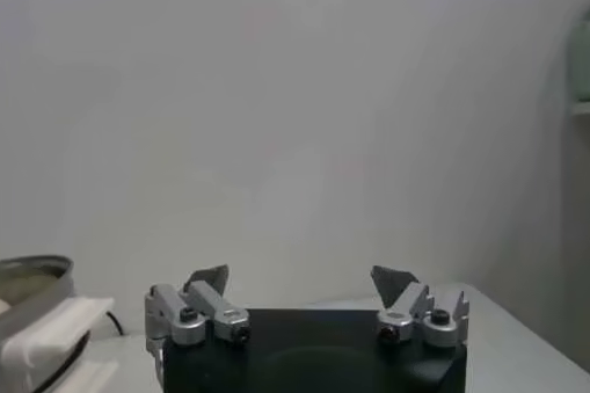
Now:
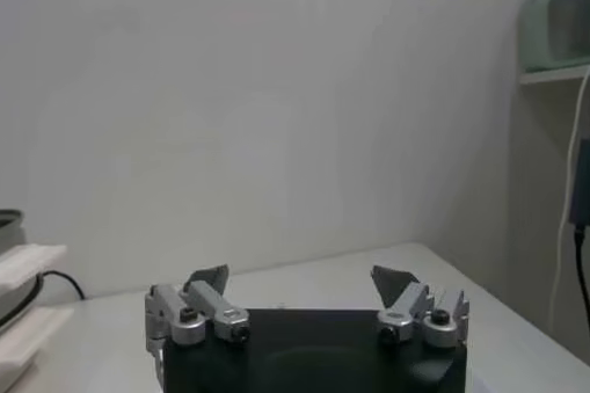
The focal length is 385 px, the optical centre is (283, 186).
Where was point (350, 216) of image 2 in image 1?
[392, 253]
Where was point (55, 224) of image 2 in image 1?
[98, 260]
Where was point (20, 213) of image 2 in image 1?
[69, 261]
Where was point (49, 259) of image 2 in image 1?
[96, 316]
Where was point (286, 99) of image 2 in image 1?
[325, 135]
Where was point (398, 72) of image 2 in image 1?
[440, 106]
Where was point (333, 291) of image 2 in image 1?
hidden
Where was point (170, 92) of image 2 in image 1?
[211, 130]
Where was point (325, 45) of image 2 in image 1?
[364, 81]
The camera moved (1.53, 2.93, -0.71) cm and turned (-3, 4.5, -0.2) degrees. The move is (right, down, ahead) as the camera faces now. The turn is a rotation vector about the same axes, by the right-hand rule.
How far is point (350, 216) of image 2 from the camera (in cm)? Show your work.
Same point in image 1: (392, 253)
Lens distortion: small
Without the rotation = (392, 253) rotated by (3, -4.5, 0.2) degrees = (359, 232)
Disparity in y = 232 - 216 = 16 px
Pixels from centre = 232 - 186 = 46 px
Depth = (focal length * move down - pixels from centre * move ahead) / disparity = (385 * 2.93 - 46 * (-0.71)) / 16 = (1128.05 - (-32.66)) / 16 = 1160.71 / 16 = 72.5 cm
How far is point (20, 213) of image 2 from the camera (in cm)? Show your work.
Same point in image 1: (69, 261)
Lens distortion: small
Without the rotation = (69, 261) rotated by (3, -4.5, 0.2) degrees = (29, 243)
Disparity in y = 243 - 213 = 30 px
Pixels from centre = 243 - 186 = 57 px
Depth = (focal length * move down - pixels from centre * move ahead) / disparity = (385 * 2.93 - 57 * (-0.71)) / 30 = (1128.05 - (-40.47)) / 30 = 1168.52 / 30 = 39.0 cm
